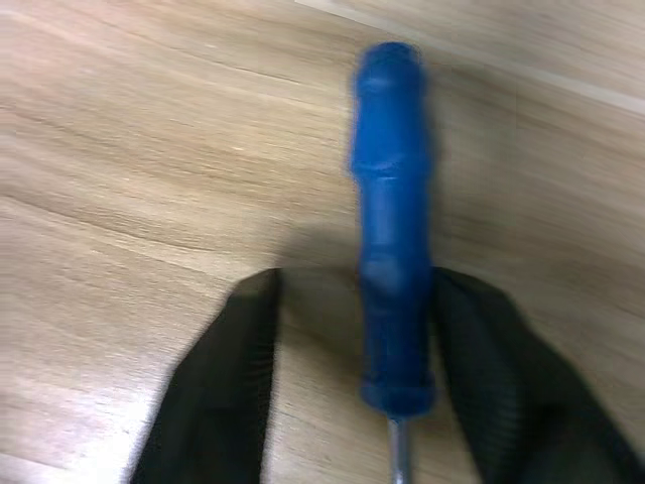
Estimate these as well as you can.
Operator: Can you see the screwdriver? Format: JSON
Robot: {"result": true}
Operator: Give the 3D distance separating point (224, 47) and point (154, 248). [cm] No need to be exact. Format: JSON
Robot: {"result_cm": 6}
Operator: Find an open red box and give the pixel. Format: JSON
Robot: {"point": null}
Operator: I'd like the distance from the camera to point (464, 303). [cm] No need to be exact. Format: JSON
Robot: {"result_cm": 8}
